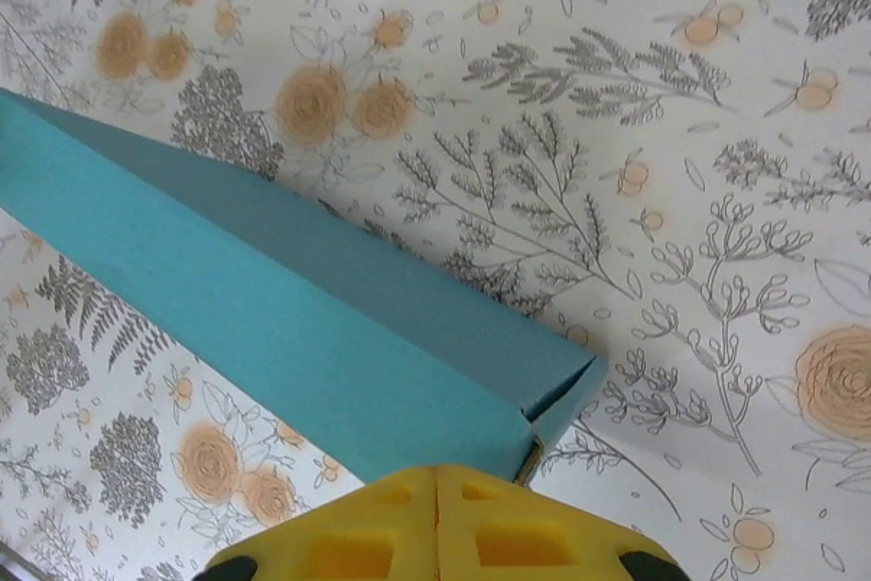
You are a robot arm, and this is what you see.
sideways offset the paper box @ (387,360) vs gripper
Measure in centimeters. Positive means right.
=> -1.0
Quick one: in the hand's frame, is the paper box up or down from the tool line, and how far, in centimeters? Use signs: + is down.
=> -0.6
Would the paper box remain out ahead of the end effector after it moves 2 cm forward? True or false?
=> true
